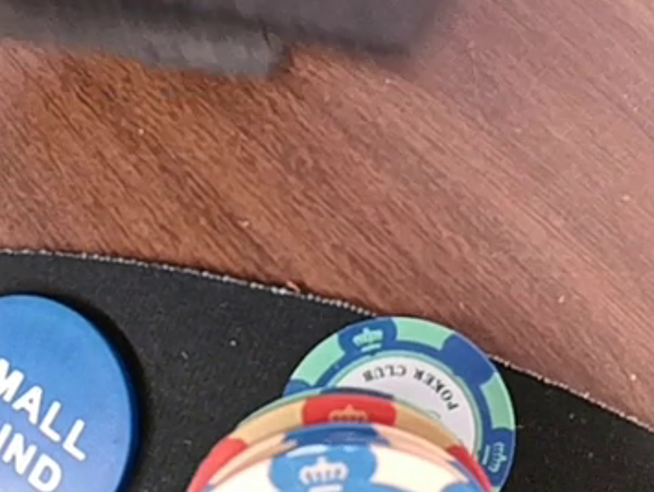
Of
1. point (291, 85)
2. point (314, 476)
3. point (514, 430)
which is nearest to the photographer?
point (314, 476)

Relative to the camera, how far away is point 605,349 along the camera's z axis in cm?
10.7

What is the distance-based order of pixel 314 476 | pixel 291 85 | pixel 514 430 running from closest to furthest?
1. pixel 314 476
2. pixel 514 430
3. pixel 291 85

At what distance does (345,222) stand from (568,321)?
1.81 inches

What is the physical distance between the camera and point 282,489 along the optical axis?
0.204 feet

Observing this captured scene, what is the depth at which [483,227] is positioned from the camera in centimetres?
11.6

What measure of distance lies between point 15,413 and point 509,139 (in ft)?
0.360

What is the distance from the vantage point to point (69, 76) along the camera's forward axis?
5.22 inches

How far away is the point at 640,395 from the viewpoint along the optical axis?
104 millimetres

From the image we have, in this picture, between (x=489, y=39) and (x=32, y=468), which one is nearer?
(x=32, y=468)

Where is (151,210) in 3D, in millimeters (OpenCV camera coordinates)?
(-35, -7, 121)

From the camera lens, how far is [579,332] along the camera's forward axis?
10.8 centimetres

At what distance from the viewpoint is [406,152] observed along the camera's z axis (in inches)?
4.78

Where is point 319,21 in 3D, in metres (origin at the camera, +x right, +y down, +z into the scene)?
(-0.001, -0.024, 0.063)

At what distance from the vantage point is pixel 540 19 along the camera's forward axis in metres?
0.129

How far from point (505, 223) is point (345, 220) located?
1.20 inches

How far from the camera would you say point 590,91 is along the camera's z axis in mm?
123

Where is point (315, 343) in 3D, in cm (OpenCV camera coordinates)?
(-0.2, 1.7, 10.9)

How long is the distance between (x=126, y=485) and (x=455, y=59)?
10.7 cm

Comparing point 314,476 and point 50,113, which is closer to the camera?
point 314,476

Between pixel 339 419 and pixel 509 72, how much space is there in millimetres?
87

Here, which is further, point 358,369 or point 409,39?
point 358,369

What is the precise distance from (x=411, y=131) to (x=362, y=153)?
11mm
